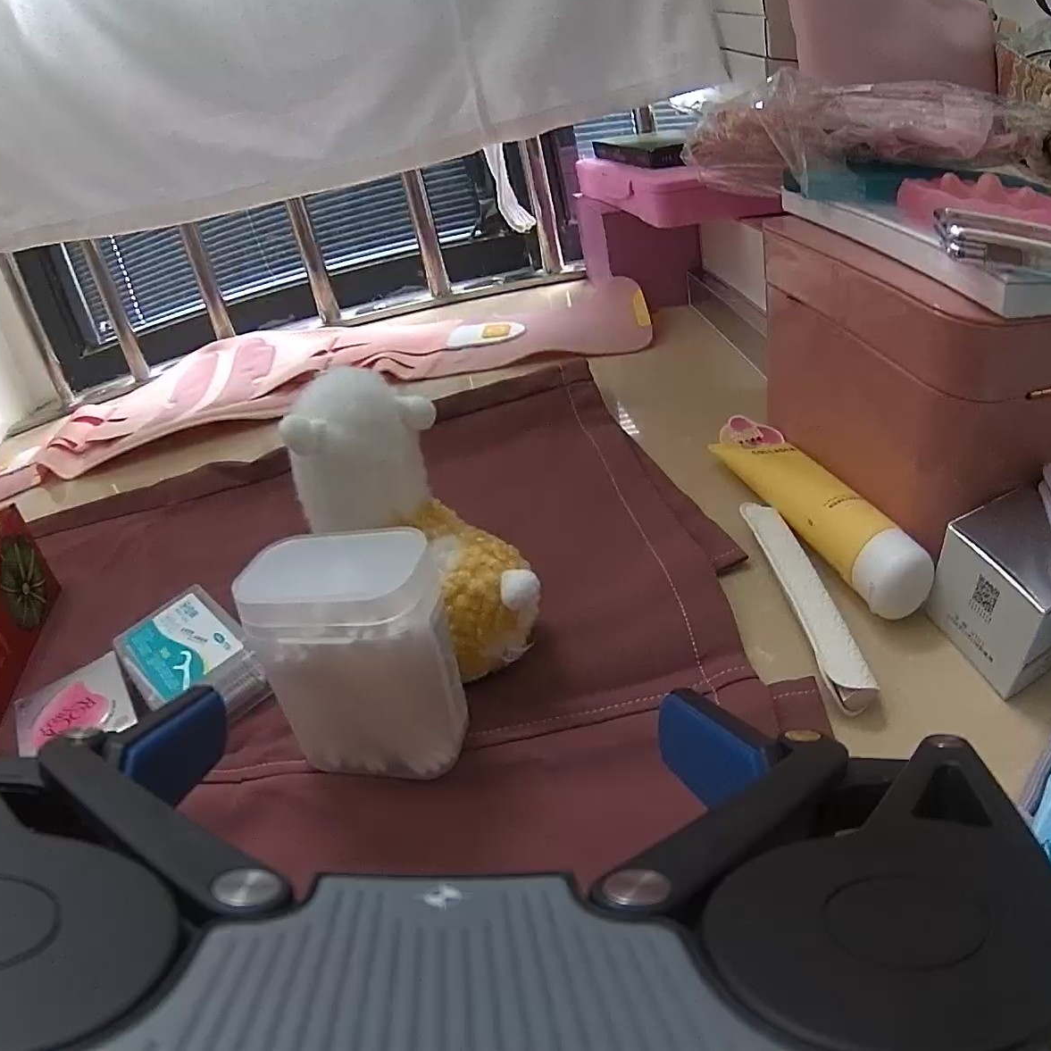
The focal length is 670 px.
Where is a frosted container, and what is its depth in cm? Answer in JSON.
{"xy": [343, 617], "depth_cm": 20.3}
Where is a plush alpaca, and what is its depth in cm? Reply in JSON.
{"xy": [353, 436], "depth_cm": 24.7}
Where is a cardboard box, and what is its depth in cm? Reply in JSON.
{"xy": [764, 37], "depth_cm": 40.6}
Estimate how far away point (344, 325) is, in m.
0.73
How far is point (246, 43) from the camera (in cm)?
49.9
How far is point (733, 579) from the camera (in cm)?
28.0
